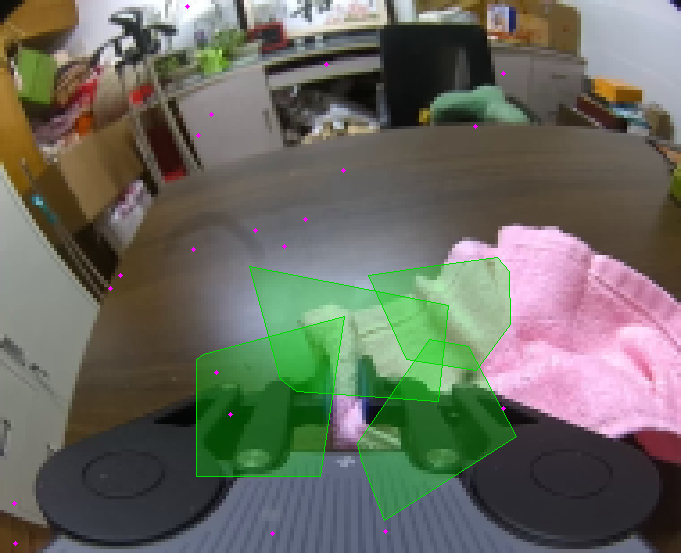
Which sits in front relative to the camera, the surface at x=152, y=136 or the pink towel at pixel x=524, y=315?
pink towel at pixel x=524, y=315

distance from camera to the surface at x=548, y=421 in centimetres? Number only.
6.6

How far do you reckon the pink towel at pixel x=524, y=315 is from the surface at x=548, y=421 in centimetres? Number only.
12.3

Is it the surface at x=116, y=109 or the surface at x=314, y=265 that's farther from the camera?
surface at x=116, y=109

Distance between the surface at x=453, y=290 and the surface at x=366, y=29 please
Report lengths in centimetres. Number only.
187.5

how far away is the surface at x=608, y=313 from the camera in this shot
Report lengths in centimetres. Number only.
16.3

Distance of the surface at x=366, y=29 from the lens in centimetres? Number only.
136.5

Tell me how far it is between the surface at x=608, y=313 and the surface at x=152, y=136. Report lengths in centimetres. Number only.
173.3

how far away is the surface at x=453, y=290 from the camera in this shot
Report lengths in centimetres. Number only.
19.9

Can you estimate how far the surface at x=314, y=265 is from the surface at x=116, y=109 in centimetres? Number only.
169.0

